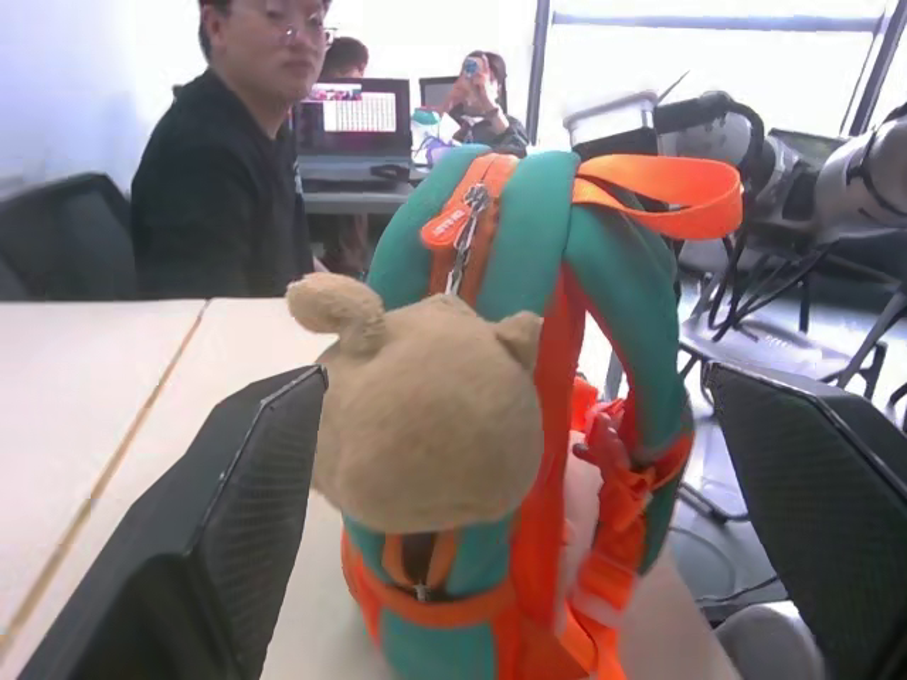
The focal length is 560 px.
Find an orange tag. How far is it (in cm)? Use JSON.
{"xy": [442, 230], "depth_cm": 20.9}
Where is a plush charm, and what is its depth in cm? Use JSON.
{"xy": [461, 417], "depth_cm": 14.3}
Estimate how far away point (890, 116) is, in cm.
33.8
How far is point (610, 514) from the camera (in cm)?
28.2
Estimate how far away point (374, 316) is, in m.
0.150
